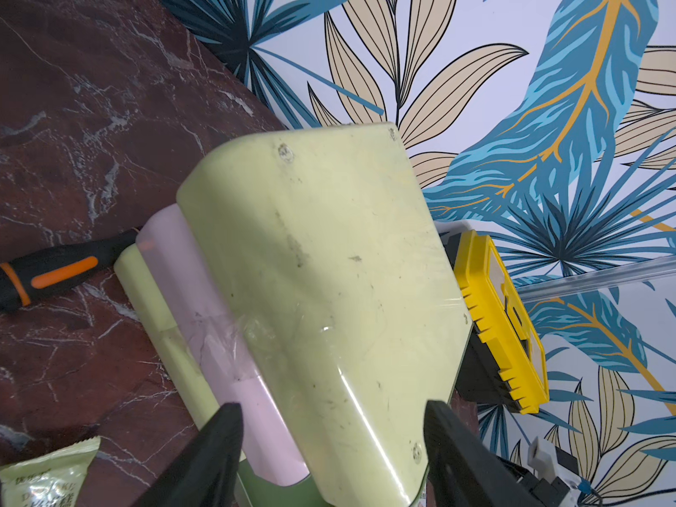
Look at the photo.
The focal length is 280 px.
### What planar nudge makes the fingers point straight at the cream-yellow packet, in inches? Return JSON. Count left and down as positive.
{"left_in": 8.0, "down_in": 5.3}

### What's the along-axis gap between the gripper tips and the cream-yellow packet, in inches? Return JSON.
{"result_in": 1.8}

